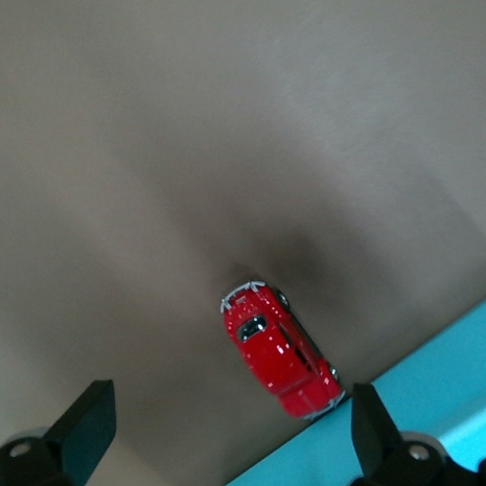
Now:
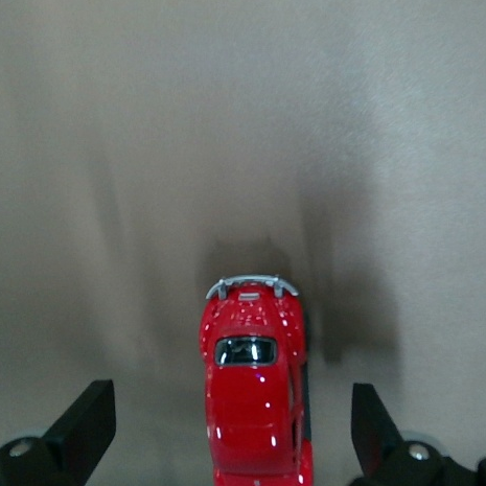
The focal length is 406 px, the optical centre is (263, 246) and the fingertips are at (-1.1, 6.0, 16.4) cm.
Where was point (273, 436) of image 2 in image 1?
[290, 362]
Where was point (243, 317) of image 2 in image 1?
[243, 311]
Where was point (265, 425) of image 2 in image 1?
[283, 359]
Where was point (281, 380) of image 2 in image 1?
[277, 332]
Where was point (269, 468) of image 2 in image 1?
[297, 380]
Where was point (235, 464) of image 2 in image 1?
[280, 386]
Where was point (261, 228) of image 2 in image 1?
[230, 261]
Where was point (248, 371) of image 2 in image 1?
[259, 336]
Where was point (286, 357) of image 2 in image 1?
[274, 319]
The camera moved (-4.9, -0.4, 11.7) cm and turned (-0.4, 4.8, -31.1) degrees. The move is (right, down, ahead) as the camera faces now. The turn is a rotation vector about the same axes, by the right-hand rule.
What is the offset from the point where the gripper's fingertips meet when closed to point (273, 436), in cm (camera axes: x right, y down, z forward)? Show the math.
Same point in image 1: (290, 362)
Lens distortion: small
With the camera's turn undone = (290, 362) rotated by (0.4, -4.8, 31.1) degrees = (194, 348)
Shift in y = 348 - 436 = -88 px
Pixels from centre = 348 - 246 = 102 px
Depth = (focal length · move down - pixels from centre · move ahead) / shift = (406 · (-0.4) - 102 · 11.7) / (-88) = (-162.4 - 1193.4) / (-88) = -1355.8 / (-88) = 15.4 cm
Right of the camera = (x - centre x) · depth / focal length = (273 - 263) · 15.4 / 406 = 0.4 cm
Down from the camera = (y - centre y) · depth / focal length = (436 - 246) · 15.4 / 406 = 7.2 cm
Offset = (right, down, depth) - fingertips = (0.4, 7.2, 15.4) - (-1.1, 6.0, 16.4) = (1.5, 1.2, -1.0) cm
Between the fingers? maybe
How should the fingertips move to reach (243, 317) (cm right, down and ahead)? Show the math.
Same point in image 1: (243, 311)
Lens distortion: small
With the camera's turn undone = (243, 311) rotated by (0.4, -4.8, 31.1) degrees = (180, 280)
Shift in x = 180 - 243 = -63 px
Pixels from centre = 180 - 263 = -83 px
Depth = (focal length · move right - pixels from centre · move ahead) / shift = (406 · (-4.9) - (-83) · 11.7) / (-63) = (-1989.4 - (-971.1)) / (-63) = -1018.3 / (-63) = 16.2 cm
Right of the camera = (x - centre x) · depth / focal length = (243 - 263) · 16.2 / 406 = -0.8 cm
Down from the camera = (y - centre y) · depth / focal length = (317 - 246) · 16.2 / 406 = 2.8 cm
Offset = (right, down, depth) - fingertips = (-0.8, 2.8, 16.2) - (-1.1, 6.0, 16.4) = (0.3, -3.2, -0.2) cm
Between the fingers? no
